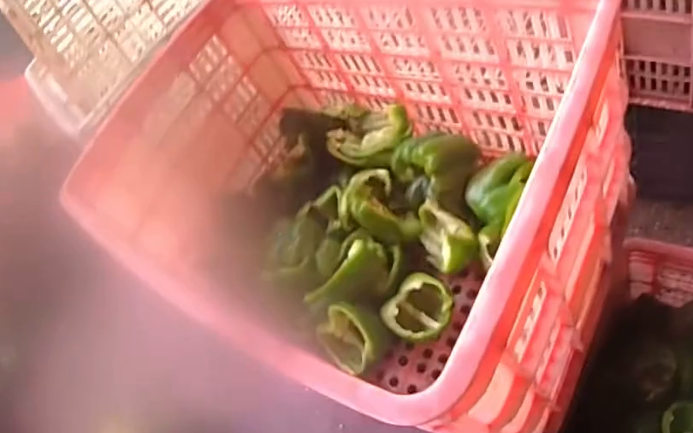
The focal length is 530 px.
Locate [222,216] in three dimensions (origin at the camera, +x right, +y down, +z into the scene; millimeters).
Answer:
(-168, 4, 700)

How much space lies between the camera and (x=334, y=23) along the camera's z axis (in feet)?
1.875

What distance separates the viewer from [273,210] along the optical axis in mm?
703

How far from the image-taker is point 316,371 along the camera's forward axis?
0.904ft

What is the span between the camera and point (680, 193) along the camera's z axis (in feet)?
2.786

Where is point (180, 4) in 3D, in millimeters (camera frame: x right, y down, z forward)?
(-269, -301, 731)

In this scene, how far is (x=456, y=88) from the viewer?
553mm

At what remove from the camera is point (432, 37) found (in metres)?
0.501

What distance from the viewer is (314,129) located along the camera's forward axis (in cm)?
68.4

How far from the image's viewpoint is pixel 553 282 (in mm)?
338

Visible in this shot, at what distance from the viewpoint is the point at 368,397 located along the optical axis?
253 millimetres

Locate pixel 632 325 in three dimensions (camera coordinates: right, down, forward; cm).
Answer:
(37.1, 16.1, 62.4)
